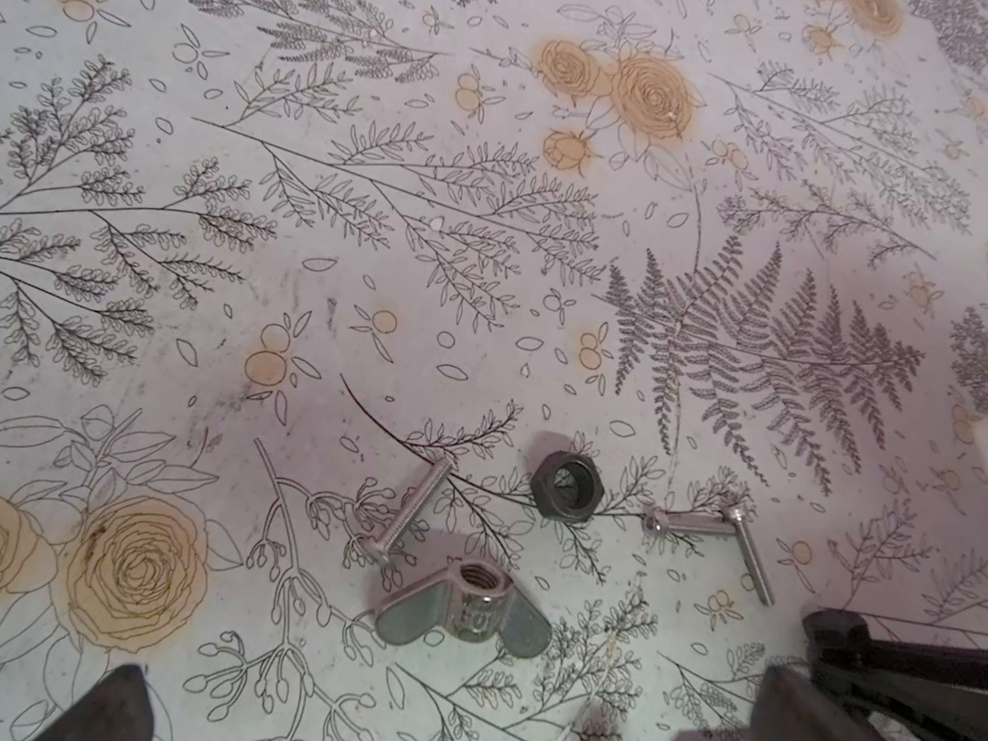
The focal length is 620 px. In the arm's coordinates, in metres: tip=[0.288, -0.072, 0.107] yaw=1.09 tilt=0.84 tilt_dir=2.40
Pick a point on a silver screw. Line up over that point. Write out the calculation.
Silver screw: pixel (373, 547)
Spot straight below the gripper: (368, 631)
Offset right in the picture ≈ 0.000 m
Offset up in the picture ≈ 0.022 m
Picture right, in the arm's axes = (cos(yaw), sin(yaw)) = (cos(1.09), sin(1.09)) = (0.462, 0.887)
Picture up, in the arm's axes = (-sin(yaw), cos(yaw)) = (-0.887, 0.462)
Move = offset right × picture right + offset up × picture up = 0.000 × (0.462, 0.887) + 0.022 × (-0.887, 0.462) = (-0.020, 0.010) m
Goal = tip + move = (0.288, -0.072) + (-0.020, 0.010) = (0.268, -0.062) m
Length of the move = √((-0.020)² + 0.010²) = 0.022 m
Lined up already (within 0.02 m)? 0.022 ≥ 0.02, so no
